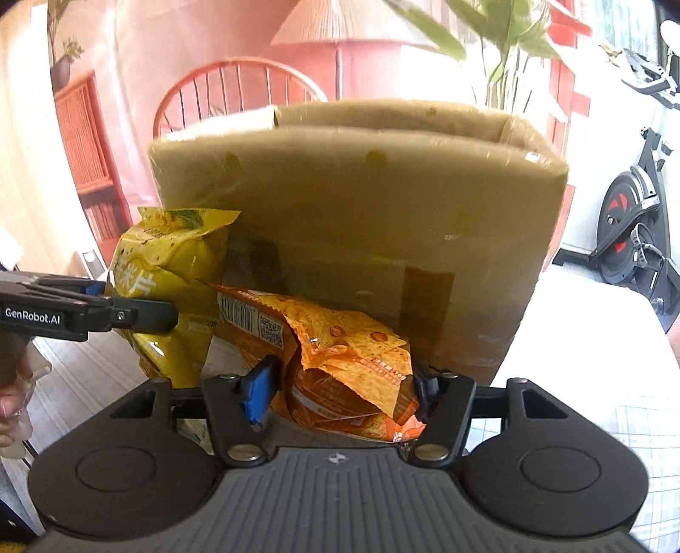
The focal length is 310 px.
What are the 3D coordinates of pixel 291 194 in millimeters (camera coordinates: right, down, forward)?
(-26, -49, 173)

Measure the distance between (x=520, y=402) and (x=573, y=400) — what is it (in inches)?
10.20

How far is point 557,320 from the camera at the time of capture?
322 mm

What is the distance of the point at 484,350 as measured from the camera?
0.186 metres

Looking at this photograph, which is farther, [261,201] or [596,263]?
[596,263]

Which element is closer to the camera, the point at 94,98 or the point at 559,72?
the point at 559,72

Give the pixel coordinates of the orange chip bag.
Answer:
(349,366)

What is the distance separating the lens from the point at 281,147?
156 millimetres

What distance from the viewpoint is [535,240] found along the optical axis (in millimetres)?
132

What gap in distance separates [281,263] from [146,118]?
1.894 feet

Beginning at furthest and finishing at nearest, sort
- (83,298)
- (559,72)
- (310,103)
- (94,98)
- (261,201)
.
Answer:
(94,98), (559,72), (310,103), (261,201), (83,298)

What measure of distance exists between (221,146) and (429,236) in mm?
133

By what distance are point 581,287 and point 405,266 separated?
376 mm

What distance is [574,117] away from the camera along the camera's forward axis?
41.7 cm

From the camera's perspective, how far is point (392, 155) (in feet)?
0.447

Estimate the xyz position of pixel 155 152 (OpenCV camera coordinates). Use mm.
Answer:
(-143, -102, 204)

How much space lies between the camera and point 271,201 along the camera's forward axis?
0.182 m

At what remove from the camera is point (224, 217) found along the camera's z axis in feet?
0.586
